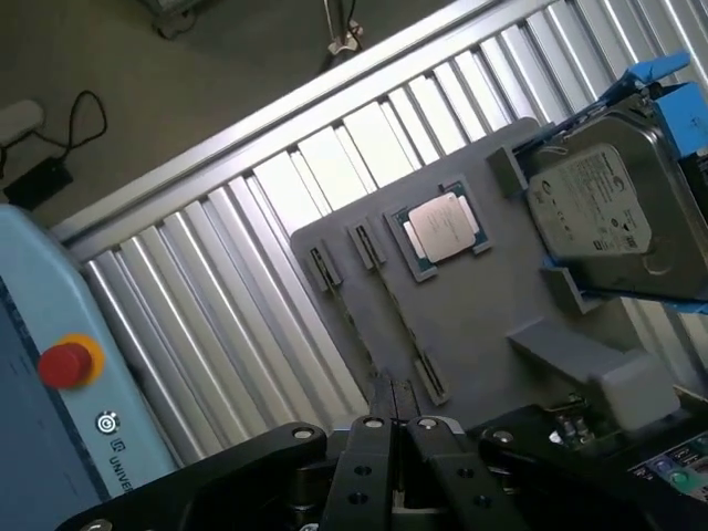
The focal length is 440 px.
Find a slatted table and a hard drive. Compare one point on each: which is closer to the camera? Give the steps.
Slatted table: at (366, 143), depth ~ 33.7 cm
Hard drive: at (603, 210), depth ~ 23.5 cm
Compare the depths: 23.5 < 33.7
Answer: hard drive
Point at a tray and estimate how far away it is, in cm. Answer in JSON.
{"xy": [488, 322], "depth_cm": 33.2}
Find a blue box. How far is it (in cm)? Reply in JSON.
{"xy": [80, 315], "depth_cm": 30.3}
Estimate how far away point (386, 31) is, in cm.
113.5
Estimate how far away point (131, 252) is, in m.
0.34
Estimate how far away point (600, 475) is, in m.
0.09
